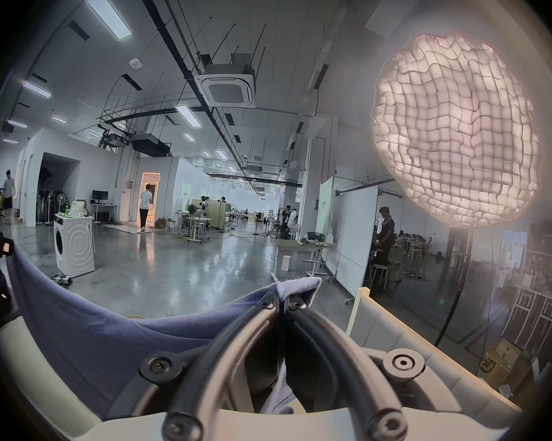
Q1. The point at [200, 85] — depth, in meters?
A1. I'd say 2.253 m.

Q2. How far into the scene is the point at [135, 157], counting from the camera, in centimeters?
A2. Looks like 549.6 cm.

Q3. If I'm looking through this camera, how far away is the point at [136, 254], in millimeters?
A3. I'd say 3010 mm.

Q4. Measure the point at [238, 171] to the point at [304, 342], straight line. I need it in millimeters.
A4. Roughly 7640 mm.

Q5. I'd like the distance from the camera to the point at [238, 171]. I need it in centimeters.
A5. Estimated at 720.3 cm.

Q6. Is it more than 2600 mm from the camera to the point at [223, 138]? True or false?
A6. true

